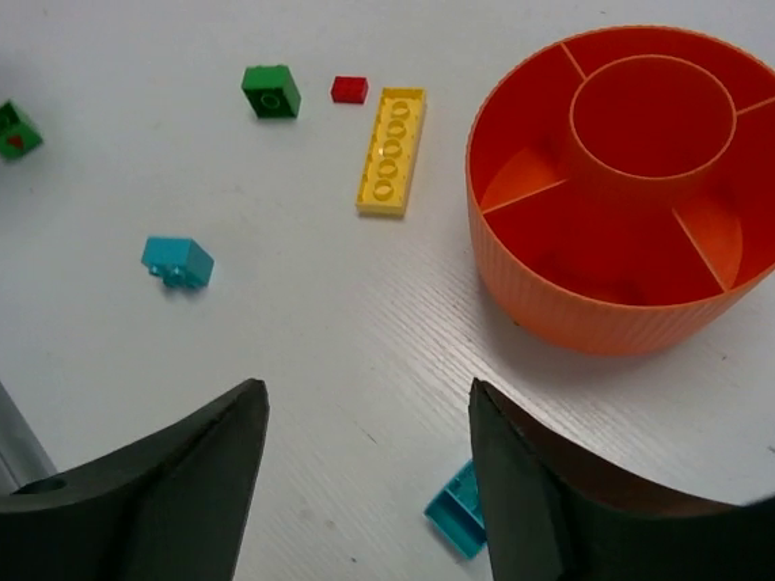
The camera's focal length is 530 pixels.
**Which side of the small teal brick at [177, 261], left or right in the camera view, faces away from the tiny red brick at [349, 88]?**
Left.

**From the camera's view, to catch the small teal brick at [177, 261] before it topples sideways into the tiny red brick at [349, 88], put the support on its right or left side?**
Right.

